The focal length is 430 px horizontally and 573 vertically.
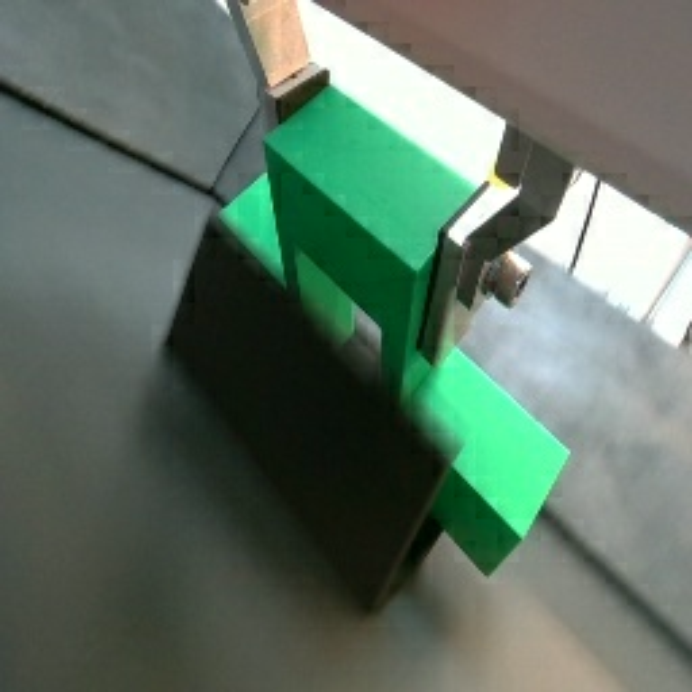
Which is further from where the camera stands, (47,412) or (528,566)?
(528,566)

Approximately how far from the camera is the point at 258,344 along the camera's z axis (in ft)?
0.511

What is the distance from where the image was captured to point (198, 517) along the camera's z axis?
120 mm

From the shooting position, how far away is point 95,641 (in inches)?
3.17

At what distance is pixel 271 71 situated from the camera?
176 millimetres

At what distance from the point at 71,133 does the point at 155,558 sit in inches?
14.17

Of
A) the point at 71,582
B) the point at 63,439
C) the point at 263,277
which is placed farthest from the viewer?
the point at 263,277

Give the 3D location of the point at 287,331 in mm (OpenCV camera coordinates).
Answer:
(-18, -5, 149)

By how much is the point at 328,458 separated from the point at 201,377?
0.064 m

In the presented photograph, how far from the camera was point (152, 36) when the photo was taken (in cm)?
44.1

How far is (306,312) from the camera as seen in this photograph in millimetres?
146

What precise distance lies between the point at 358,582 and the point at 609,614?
0.198m

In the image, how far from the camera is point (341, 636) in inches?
4.61

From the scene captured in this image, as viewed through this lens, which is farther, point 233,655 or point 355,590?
point 355,590

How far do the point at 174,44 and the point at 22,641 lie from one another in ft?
1.655

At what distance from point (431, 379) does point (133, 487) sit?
140 millimetres

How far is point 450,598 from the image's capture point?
0.529 feet

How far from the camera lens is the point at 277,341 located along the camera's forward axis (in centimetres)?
15.1

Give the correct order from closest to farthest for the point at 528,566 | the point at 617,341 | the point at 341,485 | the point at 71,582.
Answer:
the point at 71,582, the point at 341,485, the point at 528,566, the point at 617,341

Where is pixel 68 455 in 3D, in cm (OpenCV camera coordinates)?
(-7.0, 2.1, 10.9)

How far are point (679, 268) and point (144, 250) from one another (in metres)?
0.523

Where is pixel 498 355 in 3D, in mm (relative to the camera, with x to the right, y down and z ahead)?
(144, 4, 378)

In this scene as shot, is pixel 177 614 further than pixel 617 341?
No
